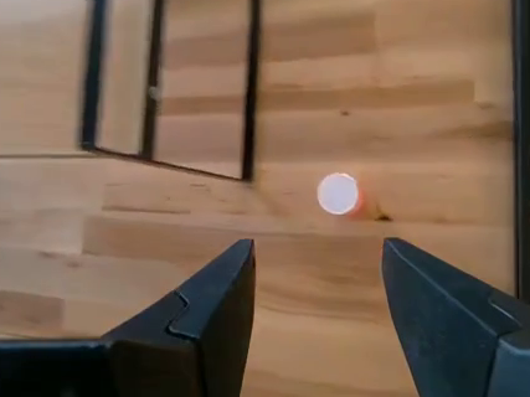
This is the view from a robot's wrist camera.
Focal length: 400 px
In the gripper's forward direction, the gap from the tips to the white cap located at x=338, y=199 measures 14 cm.
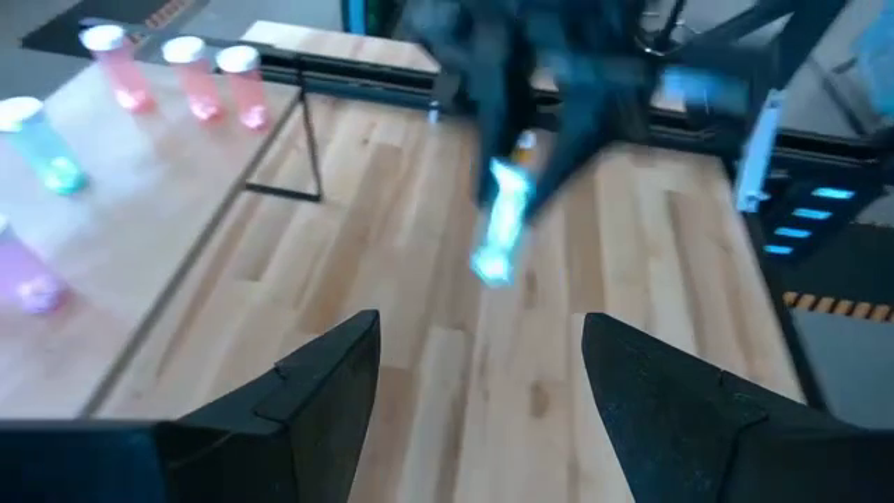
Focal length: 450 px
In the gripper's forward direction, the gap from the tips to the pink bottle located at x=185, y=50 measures 28 cm.
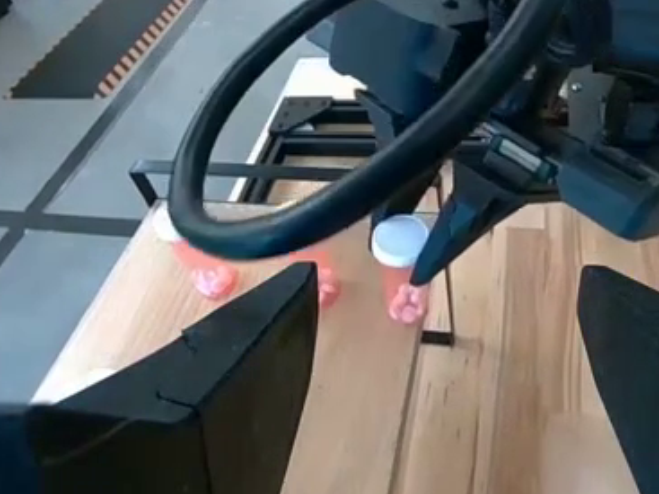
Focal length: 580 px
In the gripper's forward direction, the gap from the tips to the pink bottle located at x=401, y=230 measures 16 cm.
